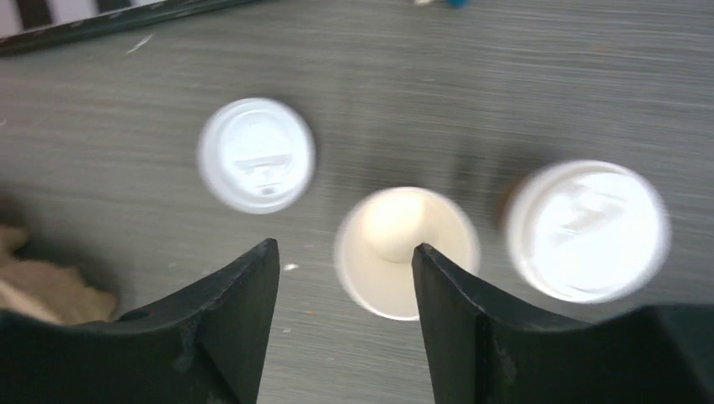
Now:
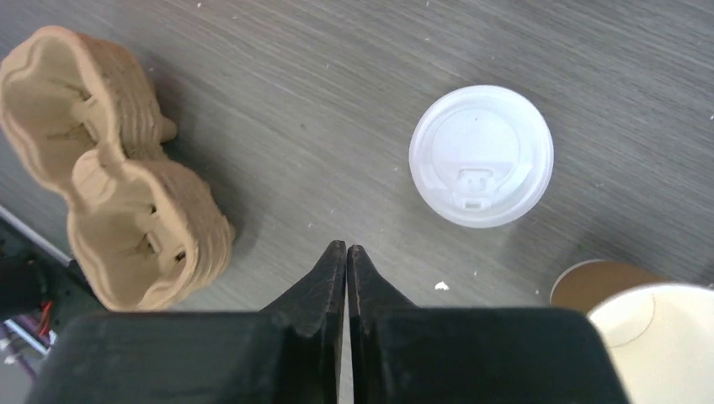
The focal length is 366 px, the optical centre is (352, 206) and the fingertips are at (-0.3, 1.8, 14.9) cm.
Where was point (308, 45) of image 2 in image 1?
[107, 124]
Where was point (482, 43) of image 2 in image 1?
[232, 74]
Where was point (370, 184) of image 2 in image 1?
[205, 211]
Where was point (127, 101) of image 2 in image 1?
out of view
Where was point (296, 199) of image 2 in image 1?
[151, 248]
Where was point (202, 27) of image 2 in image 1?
[12, 141]
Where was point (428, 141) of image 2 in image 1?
[217, 158]
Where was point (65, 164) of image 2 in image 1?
out of view
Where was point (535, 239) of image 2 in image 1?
[336, 200]
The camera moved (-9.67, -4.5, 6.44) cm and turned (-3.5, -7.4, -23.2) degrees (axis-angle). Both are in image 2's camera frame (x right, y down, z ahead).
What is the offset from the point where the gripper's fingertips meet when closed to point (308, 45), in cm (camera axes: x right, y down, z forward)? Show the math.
Match in image 1: (107, 124)
Lens distortion: small
With the camera's turn undone = (107, 124) rotated by (3.5, 7.4, 23.2) degrees = (217, 30)
Disparity in x = 217 − 308 = -91 px
Pixels from centre = 217 − 352 = -135 px
Depth = (focal length × move right − pixels from centre × move ahead) / disparity = (366 × (-9.67) − (-135) × 6.44) / (-91) = (-3539.22 − (-869.4)) / (-91) = -2669.82 / (-91) = 29.3 cm
Right of the camera = (x − centre x) × depth / focal length = (308 − 352) × 29.3 / 366 = -3.5 cm
Down from the camera = (y − centre y) × depth / focal length = (45 − 206) × 29.3 / 366 = -12.9 cm
From the fingertips = (right, down, depth) − fingertips = (-3.5, -12.9, 29.3) − (-0.3, 1.8, 14.9) = (-3.2, -14.7, 14.4) cm
Would the fingertips close on that exact spot? no
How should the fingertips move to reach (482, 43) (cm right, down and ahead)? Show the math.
Match in image 1: (232, 74)
Lens distortion: small
With the camera's turn undone = (232, 74) rotated by (3.5, 7.4, 23.2) degrees = (344, 24)
Disparity in x = 344 − 482 = -138 px
Pixels from centre = 344 − 352 = -8 px
Depth = (focal length × move right − pixels from centre × move ahead) / disparity = (366 × (-9.67) − (-8) × 6.44) / (-138) = (-3539.22 − (-51.52)) / (-138) = -3487.7 / (-138) = 25.3 cm
Right of the camera ≈ 9.1 cm
Down from the camera ≈ -11.4 cm
From the fingertips = (right, down, depth) − fingertips = (9.1, -11.4, 25.3) − (-0.3, 1.8, 14.9) = (9.4, -13.2, 10.4) cm
Would the fingertips close on that exact spot? no
